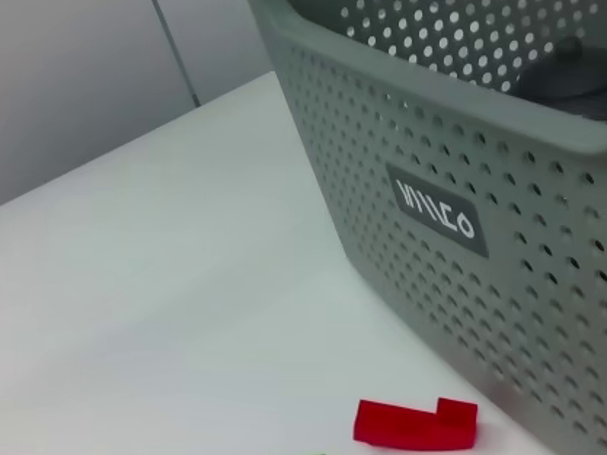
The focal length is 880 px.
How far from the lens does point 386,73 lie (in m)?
0.267

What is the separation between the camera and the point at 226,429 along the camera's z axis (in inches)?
15.58

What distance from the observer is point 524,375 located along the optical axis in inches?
12.20

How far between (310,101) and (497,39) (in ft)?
0.555

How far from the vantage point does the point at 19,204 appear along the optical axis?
67.1 centimetres

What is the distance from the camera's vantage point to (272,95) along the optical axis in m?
0.690

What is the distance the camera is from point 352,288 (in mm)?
451

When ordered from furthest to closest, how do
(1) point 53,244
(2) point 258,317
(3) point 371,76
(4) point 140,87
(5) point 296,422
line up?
1. (4) point 140,87
2. (1) point 53,244
3. (2) point 258,317
4. (5) point 296,422
5. (3) point 371,76

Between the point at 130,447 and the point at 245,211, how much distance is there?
18.8 cm

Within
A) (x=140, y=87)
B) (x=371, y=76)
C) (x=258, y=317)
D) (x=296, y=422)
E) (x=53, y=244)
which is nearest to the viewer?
(x=371, y=76)

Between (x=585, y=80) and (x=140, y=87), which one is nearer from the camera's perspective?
(x=585, y=80)

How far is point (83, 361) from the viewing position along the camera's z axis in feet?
1.558

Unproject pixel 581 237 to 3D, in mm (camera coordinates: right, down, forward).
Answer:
(72, 3, 230)

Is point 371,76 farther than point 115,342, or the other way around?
point 115,342

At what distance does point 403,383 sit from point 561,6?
24.6cm

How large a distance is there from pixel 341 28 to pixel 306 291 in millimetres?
136

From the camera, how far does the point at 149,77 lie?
2.707ft

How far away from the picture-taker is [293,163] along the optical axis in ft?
1.917

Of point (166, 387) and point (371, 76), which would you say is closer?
point (371, 76)

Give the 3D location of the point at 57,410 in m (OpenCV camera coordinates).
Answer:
(-0.125, 0.093, 0.447)

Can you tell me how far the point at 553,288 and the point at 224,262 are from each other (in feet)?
0.919

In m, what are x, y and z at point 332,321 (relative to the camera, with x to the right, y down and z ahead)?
(0.014, 0.047, 0.434)

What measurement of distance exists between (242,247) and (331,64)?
21.9cm
